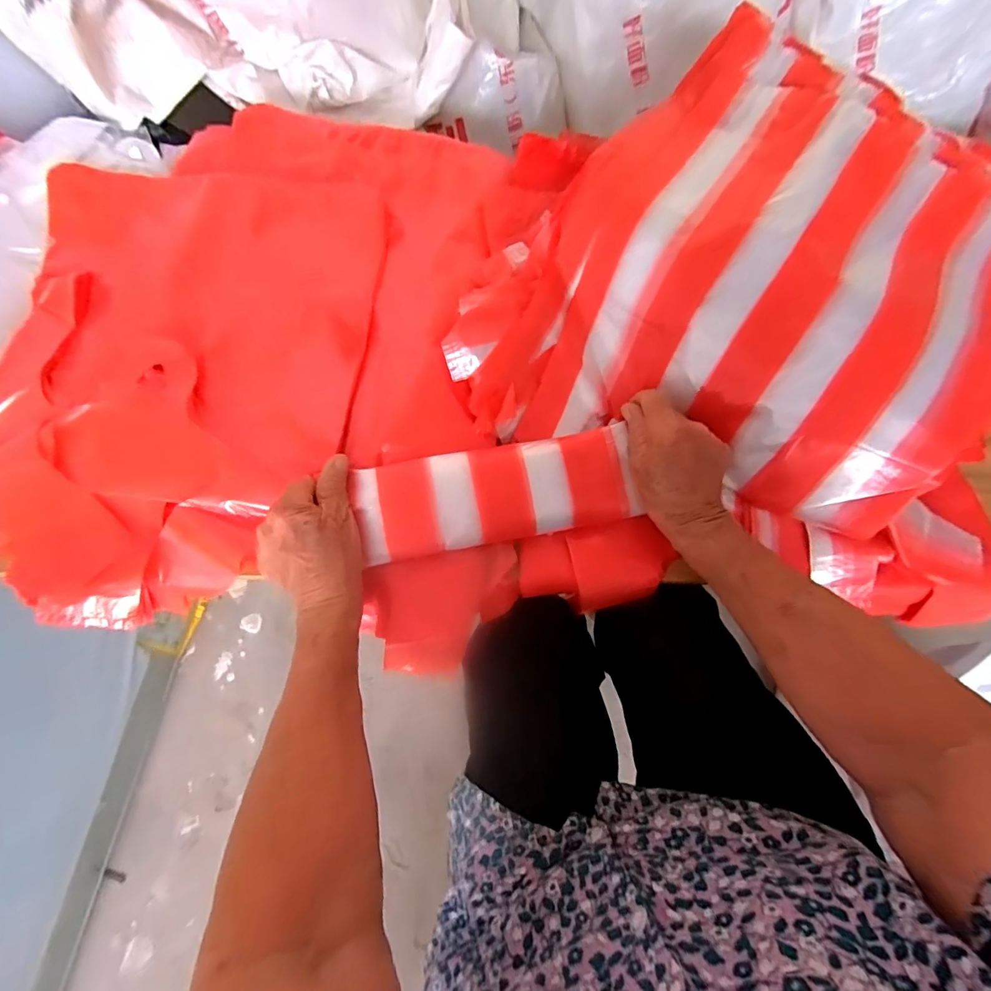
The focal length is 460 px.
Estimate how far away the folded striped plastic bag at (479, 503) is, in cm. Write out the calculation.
Endpoints: (357, 520), (629, 473)
Physical size ≈ 23.0 cm
Size in the image = √((629 - 357)² + (520 - 473)²) = 276 px
Depth = focal length × physical size / size in the image = 460 × 23.0 / 276 = 38.3 cm
